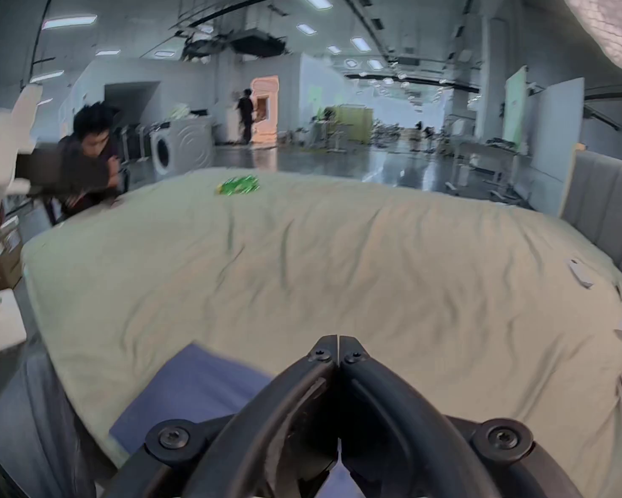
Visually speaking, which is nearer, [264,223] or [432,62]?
[264,223]

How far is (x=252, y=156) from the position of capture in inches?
199.61

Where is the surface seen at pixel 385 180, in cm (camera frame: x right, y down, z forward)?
(106.9, -99.5, 326.2)

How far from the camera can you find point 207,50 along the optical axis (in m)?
5.177

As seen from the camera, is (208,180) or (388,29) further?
(388,29)

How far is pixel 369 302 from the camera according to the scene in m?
0.350

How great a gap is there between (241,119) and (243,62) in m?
2.023

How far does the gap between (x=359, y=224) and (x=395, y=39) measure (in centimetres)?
809.3

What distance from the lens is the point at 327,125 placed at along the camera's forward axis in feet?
18.906

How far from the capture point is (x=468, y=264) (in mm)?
432

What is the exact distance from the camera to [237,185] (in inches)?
34.15

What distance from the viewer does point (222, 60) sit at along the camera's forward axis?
5.663 m

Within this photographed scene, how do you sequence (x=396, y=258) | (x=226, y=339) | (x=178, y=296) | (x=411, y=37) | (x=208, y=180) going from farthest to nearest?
(x=411, y=37), (x=208, y=180), (x=396, y=258), (x=178, y=296), (x=226, y=339)

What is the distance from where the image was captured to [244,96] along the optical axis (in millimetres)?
6522

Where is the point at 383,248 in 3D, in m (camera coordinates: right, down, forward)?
(0.154, -0.001, 0.495)

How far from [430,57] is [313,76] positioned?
11.947 feet

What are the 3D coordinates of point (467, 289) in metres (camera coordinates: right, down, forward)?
(0.276, 0.076, 0.362)

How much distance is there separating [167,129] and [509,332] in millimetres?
3008

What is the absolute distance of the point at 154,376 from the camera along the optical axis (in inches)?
8.83

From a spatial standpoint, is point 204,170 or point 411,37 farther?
point 411,37

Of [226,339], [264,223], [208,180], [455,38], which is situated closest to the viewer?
[226,339]

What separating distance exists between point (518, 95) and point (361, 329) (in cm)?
440.6

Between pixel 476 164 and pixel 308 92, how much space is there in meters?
5.102
